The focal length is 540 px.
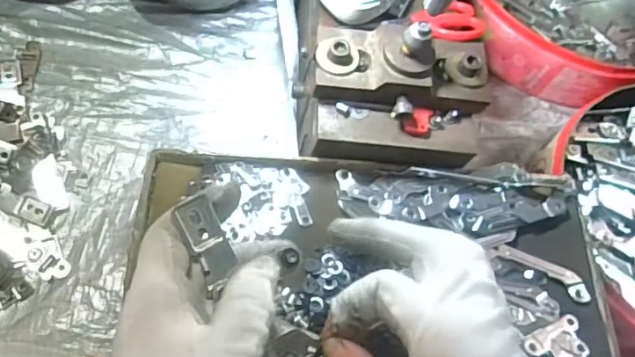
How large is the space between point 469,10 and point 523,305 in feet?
0.705

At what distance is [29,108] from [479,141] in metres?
0.407

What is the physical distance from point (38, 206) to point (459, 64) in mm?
335

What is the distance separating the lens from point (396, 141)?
0.375 m

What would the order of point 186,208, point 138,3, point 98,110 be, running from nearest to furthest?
point 186,208 < point 98,110 < point 138,3

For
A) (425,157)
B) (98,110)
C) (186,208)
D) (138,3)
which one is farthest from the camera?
(138,3)

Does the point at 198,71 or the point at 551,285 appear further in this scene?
the point at 198,71

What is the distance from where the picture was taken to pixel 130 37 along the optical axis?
487 mm

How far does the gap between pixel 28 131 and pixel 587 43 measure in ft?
1.779

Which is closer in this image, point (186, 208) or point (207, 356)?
point (207, 356)

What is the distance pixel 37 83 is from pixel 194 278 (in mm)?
304

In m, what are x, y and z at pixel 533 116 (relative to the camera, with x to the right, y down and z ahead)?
(0.201, -0.059, 0.548)

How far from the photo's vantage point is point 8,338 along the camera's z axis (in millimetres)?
365

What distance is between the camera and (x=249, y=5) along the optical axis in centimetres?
54.2

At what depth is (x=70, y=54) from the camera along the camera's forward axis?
47.4 cm

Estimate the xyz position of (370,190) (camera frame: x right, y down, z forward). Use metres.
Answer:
(0.036, 0.008, 0.396)

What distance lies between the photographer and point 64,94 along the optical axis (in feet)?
1.496

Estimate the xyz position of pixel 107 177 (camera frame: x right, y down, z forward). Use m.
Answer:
(-0.178, -0.001, 0.436)

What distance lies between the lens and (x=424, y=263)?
27.0 centimetres

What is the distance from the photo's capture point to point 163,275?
0.236 m

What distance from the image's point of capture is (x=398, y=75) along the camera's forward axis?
367 mm

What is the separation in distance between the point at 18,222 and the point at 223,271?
0.233 m

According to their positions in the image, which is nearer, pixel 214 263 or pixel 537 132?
pixel 214 263
